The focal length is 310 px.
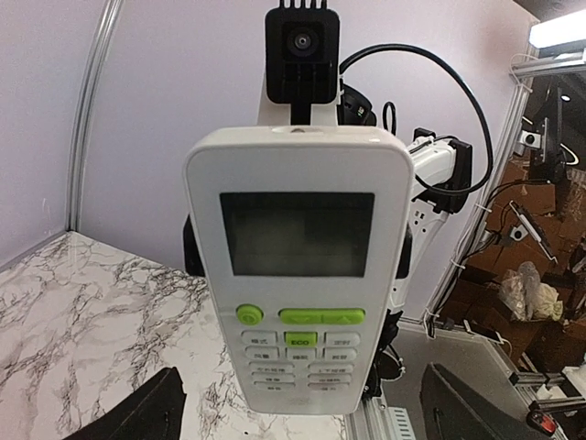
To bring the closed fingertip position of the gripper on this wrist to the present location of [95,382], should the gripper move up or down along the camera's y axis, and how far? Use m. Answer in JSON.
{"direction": "down", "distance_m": 0.169}

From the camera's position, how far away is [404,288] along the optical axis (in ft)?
1.615

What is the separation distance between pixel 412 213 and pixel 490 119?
0.398 m

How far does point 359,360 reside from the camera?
0.107 m

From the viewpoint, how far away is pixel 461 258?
2.365ft

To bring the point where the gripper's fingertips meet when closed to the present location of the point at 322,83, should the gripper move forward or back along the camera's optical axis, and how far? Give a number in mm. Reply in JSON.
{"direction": "forward", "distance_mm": 56}

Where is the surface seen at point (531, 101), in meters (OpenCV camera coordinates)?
(0.605, -0.325, 0.602)

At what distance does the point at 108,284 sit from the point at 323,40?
612 millimetres

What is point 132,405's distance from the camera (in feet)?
0.215

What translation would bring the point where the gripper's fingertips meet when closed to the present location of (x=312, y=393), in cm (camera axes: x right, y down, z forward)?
(0.5, 1.9, 2.8)

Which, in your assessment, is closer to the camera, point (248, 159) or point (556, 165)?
point (248, 159)

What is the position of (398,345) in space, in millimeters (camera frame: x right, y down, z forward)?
(234, 277, 665)

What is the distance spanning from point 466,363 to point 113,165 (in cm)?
101.7

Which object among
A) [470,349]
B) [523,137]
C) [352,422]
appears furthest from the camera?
[470,349]

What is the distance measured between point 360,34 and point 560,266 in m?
2.888

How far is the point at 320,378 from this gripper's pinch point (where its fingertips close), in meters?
0.024

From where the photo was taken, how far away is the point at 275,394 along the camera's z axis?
121 millimetres

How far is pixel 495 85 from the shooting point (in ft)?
1.942

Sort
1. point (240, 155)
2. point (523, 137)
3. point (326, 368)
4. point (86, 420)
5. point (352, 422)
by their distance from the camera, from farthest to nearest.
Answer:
point (523, 137)
point (352, 422)
point (86, 420)
point (326, 368)
point (240, 155)

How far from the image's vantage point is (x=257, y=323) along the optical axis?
0.309 ft

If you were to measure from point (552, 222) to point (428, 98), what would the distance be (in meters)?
2.307

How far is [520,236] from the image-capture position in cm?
75.5

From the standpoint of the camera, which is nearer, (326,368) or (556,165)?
(326,368)

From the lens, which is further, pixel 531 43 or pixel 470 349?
pixel 470 349

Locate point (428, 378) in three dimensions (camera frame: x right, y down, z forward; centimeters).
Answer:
(4.3, 5.0, 8.8)

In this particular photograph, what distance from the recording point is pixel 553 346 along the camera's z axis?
6.215ft

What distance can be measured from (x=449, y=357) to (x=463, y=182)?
1.586 feet
